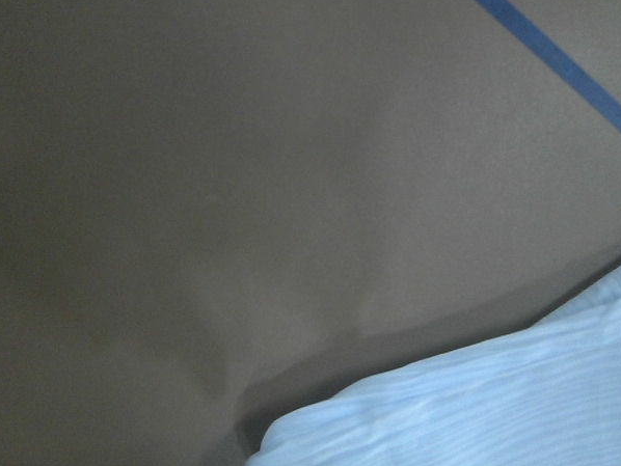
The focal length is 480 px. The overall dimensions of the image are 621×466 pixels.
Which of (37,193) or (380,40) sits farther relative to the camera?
(380,40)

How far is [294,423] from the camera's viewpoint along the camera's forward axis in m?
0.191

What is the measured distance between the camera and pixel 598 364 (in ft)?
0.737

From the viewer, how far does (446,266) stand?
206 millimetres

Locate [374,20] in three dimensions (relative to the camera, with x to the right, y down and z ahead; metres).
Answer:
(0.026, -0.086, 0.196)

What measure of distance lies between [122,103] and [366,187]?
9.8 cm

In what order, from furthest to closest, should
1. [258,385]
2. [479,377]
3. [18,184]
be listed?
[479,377] > [258,385] > [18,184]

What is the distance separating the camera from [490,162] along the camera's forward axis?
209 millimetres

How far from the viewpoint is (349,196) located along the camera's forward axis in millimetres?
196

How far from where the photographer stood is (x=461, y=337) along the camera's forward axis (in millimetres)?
209

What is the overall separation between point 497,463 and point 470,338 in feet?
0.193

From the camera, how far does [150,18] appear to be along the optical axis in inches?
6.99

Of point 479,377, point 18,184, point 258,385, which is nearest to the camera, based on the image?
point 18,184

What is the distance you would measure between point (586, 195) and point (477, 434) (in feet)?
0.388

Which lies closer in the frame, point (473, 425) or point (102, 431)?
point (102, 431)

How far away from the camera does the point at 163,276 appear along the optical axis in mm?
181

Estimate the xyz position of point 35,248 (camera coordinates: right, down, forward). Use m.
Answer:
(-0.098, 0.006, 0.172)

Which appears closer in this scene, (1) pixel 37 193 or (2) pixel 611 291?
(1) pixel 37 193

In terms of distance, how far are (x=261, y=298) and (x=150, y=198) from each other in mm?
56

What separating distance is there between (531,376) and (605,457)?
2.35 inches

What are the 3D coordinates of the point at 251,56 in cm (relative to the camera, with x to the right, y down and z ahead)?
(-2.2, -6.8, 18.6)

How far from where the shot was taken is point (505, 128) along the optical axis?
210 mm

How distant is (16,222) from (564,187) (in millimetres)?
224
